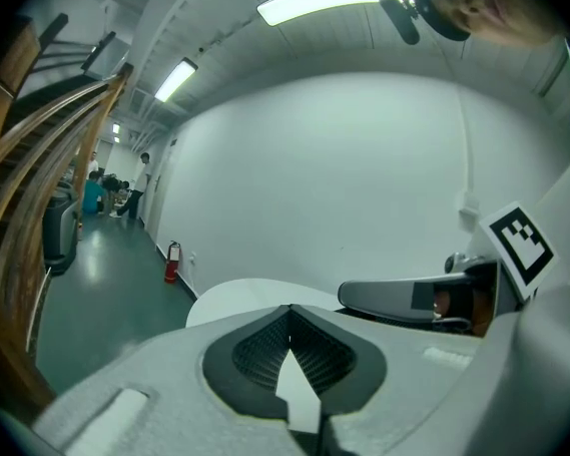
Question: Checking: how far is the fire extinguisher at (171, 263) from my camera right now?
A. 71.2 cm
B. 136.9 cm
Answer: B.

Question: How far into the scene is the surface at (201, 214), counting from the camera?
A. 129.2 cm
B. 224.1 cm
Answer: A.

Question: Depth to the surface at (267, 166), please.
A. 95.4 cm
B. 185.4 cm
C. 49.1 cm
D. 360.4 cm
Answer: A.

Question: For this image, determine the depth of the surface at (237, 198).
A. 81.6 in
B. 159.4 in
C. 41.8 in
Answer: C.

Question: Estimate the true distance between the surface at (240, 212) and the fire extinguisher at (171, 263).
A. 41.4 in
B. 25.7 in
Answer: A.

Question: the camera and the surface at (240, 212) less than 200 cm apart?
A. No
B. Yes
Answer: B.

